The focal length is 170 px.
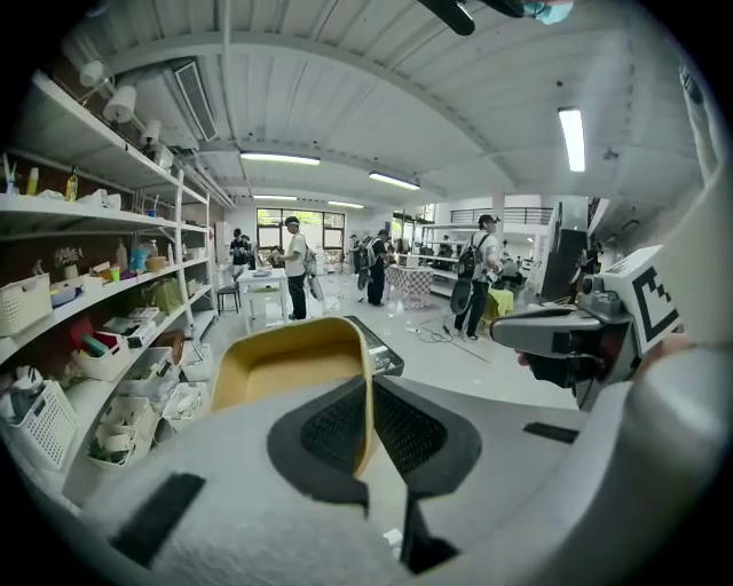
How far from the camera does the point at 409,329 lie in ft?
8.503

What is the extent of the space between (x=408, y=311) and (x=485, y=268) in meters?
1.712

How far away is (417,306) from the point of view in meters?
3.645

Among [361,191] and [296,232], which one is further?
[361,191]

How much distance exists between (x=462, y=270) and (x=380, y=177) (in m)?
2.392

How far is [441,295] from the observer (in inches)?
179.74

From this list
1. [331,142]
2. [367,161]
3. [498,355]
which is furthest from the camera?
[367,161]

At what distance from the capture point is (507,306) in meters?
2.061

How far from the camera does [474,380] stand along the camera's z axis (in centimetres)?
148.0

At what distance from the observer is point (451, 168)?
2.820 m

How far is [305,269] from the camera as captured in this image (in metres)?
2.373

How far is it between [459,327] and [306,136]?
3.821 m

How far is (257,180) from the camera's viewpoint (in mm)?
3532

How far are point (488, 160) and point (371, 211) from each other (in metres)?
4.083

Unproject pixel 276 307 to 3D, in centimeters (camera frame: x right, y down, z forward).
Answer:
(-176.6, 28.3, 311.4)

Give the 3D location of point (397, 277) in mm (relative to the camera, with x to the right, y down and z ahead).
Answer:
(621, -315, 3534)

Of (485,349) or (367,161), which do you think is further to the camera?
(367,161)
